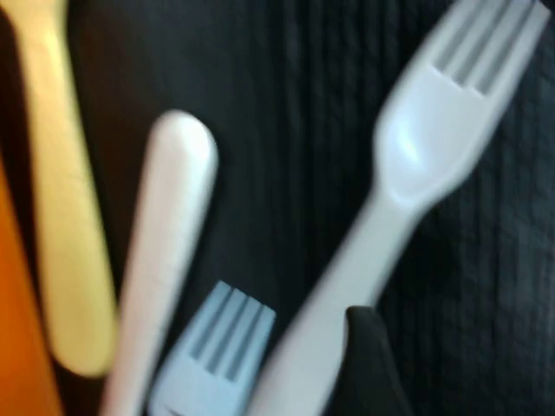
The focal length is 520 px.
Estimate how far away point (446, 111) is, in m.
0.159
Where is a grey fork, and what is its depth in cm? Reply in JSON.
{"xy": [416, 146], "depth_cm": 16.1}
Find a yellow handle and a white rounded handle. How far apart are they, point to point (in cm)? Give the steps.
Yellow handle: pixel (61, 198), depth ≈ 18.4 cm
White rounded handle: pixel (170, 225), depth ≈ 17.8 cm
Offset across the image ≈ 4.0 cm
Depth offset = 18.4 - 17.8 = 0.6 cm
Total distance = √(offset across the image² + depth offset²) = √(4.0² + 0.6²) = 4.0 cm
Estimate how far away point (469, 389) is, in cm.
17.1
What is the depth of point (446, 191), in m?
0.162
